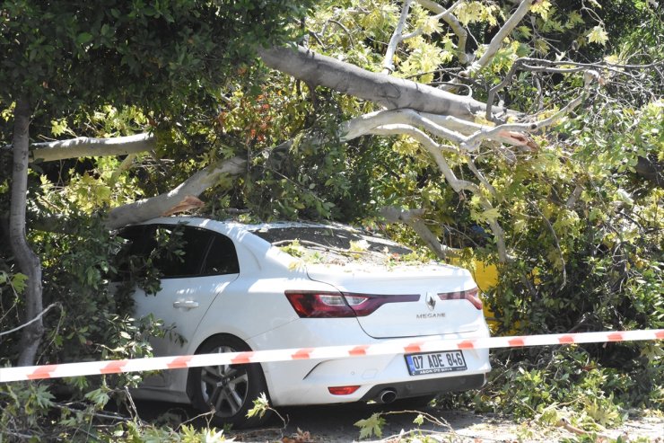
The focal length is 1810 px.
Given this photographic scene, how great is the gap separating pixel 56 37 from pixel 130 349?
2.39 meters

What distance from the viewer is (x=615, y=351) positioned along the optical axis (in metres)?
16.7

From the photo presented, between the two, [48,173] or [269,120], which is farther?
[48,173]

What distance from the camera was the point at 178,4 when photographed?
36.6 feet

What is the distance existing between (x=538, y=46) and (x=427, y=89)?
7201mm

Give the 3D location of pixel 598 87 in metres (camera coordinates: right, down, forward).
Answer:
(2.26, -1.14, 15.38)

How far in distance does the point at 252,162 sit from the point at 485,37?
1562 cm

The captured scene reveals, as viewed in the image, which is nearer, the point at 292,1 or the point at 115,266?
the point at 292,1

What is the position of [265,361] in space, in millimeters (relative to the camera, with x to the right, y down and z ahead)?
(-434, 909, 11766)

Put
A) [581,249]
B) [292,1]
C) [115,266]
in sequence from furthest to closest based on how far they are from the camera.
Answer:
[581,249] > [115,266] > [292,1]

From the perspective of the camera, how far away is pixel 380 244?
48.1ft

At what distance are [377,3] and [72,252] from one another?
7647 millimetres

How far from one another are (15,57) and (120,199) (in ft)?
21.5

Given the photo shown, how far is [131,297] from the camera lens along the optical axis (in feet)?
46.1

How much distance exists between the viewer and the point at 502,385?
1540 centimetres

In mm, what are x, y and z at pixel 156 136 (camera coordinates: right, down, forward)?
(-1590, -773, 16422)

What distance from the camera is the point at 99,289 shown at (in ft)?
42.2

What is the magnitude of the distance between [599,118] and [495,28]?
14915 mm

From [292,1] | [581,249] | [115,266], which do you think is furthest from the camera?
[581,249]

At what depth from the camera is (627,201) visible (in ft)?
52.7

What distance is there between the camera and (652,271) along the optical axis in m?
16.5

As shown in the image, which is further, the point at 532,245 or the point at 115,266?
the point at 532,245

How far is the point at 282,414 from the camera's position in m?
13.7
